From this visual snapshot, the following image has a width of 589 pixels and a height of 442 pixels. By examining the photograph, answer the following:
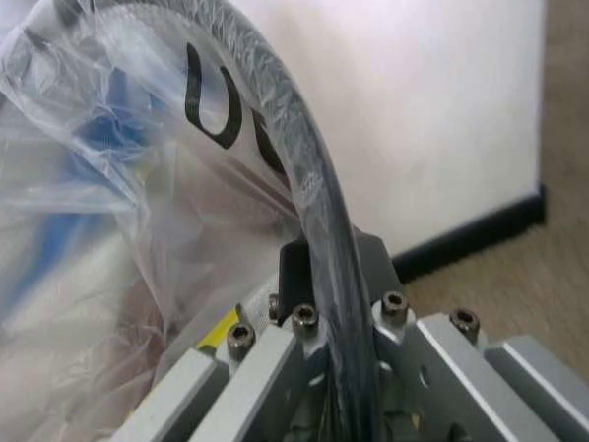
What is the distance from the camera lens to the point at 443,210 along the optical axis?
493mm

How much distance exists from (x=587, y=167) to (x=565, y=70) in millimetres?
283

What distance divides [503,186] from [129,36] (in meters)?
0.523

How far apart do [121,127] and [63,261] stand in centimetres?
7.5

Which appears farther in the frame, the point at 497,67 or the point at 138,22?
the point at 497,67

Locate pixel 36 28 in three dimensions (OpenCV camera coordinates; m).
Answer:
(-0.108, -0.061, 0.131)

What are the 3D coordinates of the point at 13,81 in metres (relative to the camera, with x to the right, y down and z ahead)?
(-0.126, -0.047, 0.140)

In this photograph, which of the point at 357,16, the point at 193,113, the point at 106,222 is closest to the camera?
the point at 193,113

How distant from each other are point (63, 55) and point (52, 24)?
0.011m

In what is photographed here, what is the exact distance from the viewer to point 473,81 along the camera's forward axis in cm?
41.4

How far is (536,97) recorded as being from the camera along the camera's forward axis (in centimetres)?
43.0

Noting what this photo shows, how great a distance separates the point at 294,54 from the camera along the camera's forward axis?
1.264 ft

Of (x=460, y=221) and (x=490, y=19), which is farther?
(x=460, y=221)

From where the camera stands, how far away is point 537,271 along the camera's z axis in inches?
18.79

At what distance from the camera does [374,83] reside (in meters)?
0.406

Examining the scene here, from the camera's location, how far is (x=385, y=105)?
41.9cm

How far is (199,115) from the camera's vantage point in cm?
15.1

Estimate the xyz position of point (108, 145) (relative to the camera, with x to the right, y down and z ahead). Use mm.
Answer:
(-99, -30, 167)

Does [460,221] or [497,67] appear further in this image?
[460,221]

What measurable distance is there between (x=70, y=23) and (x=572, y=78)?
932mm

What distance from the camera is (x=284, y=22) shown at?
0.371 m

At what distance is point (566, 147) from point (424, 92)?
0.391m

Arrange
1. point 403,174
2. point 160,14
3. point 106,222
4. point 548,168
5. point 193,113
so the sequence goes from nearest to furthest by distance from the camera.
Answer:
point 160,14, point 193,113, point 106,222, point 403,174, point 548,168
